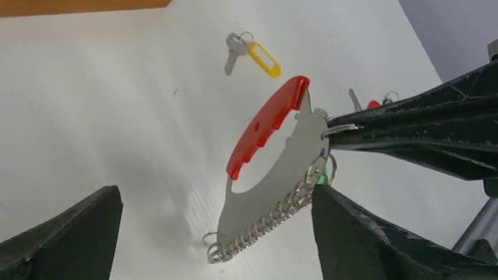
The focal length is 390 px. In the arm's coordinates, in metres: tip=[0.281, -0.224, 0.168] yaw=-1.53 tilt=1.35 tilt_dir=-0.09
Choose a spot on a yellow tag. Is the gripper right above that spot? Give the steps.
Yellow tag: pixel (258, 52)
Going straight down, the gripper lands at: (102, 252)
Gap right in the image ≈ 0.140 m
Gap up in the image ≈ 0.222 m
Image right, in the arm's axes = (cos(yaw), sin(yaw)) = (cos(-1.53), sin(-1.53)) = (0.041, -0.999)
Image up, in the arm's axes = (-sin(yaw), cos(yaw)) = (0.999, 0.041)
Move = gap right × image right + gap up × image up = 0.140 × (0.041, -0.999) + 0.222 × (0.999, 0.041) = (0.228, -0.131) m
Goal = tip + move = (0.281, -0.224) + (0.228, -0.131) = (0.509, -0.355) m
Distance to move = √(0.228² + (-0.131)²) = 0.263 m
Lined up (within 0.02 m)? 0.263 ≥ 0.02, so no
